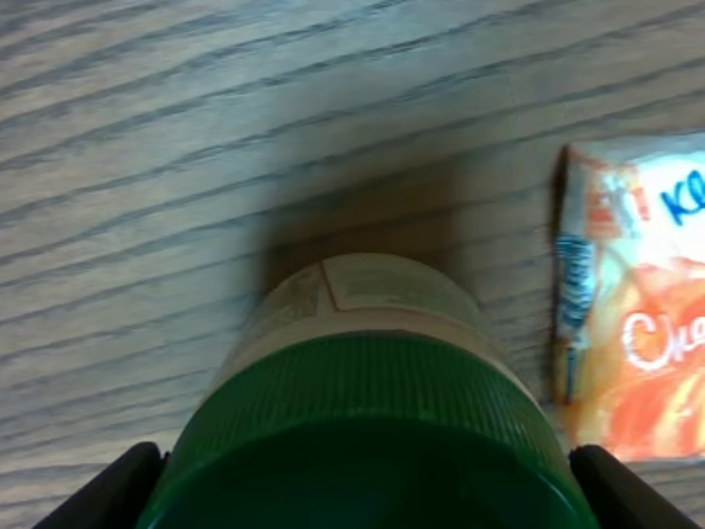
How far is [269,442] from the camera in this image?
0.216 ft

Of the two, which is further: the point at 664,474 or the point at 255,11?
the point at 664,474

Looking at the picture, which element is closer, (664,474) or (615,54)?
(615,54)

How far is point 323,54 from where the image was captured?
13.7 cm

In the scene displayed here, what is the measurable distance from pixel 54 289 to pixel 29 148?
35 mm

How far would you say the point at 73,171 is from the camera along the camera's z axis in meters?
0.14

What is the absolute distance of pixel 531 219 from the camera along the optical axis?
5.69 inches

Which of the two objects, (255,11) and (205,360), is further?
(205,360)

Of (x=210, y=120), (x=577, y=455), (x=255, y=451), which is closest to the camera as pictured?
(x=255, y=451)

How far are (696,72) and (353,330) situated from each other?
0.11 m

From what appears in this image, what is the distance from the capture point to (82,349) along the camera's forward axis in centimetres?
15.5

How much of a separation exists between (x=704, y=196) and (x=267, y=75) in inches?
3.93

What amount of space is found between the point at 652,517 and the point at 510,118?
0.10 metres

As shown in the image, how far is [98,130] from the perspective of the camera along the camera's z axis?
142 mm

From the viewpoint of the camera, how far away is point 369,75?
0.451ft

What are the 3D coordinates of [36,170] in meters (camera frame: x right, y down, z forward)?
(-0.077, -0.023, 0.144)

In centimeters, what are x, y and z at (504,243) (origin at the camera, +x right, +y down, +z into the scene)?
(3.9, -0.5, 14.6)

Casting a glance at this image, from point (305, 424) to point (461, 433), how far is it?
0.02 meters

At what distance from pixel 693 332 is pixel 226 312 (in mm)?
111

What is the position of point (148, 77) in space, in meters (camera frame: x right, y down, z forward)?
(-0.048, -0.044, 0.139)

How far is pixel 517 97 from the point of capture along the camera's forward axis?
138mm

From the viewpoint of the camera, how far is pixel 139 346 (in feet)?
0.51

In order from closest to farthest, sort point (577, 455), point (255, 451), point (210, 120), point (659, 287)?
point (255, 451), point (577, 455), point (659, 287), point (210, 120)
